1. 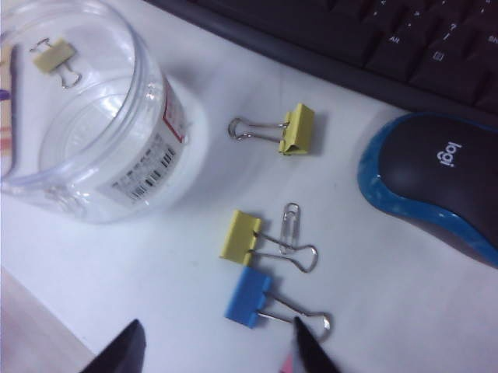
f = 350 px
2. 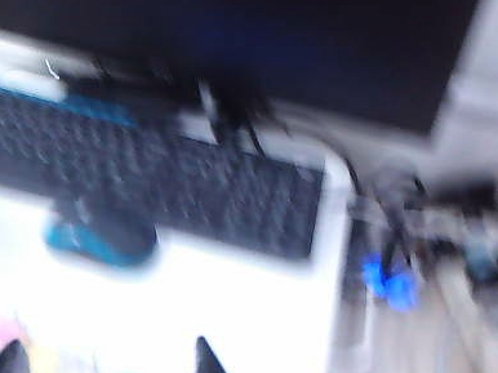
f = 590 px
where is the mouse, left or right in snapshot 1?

Right.

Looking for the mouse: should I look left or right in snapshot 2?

Left.

